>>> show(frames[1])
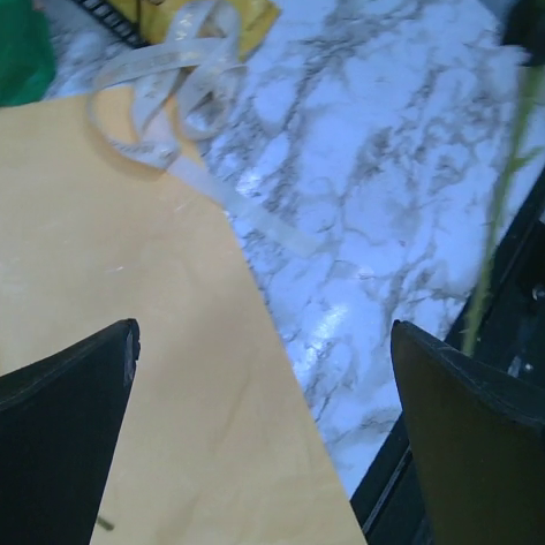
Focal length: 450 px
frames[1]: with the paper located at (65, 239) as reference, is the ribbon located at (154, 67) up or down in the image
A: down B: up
B: up
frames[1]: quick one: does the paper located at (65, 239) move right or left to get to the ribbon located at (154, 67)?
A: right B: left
A: right
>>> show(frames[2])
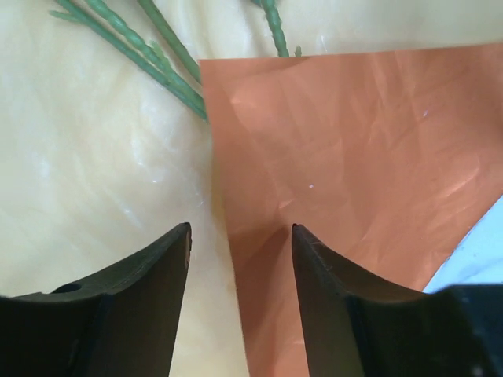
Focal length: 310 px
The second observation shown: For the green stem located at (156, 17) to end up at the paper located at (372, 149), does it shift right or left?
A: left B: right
B: right
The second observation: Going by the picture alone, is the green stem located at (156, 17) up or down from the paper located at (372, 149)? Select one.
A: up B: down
A: up
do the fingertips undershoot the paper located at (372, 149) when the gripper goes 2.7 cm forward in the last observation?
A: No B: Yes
B: Yes
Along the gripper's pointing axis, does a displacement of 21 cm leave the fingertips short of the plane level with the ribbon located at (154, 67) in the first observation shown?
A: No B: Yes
B: Yes
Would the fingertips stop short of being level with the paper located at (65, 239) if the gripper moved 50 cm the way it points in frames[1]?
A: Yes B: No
B: No
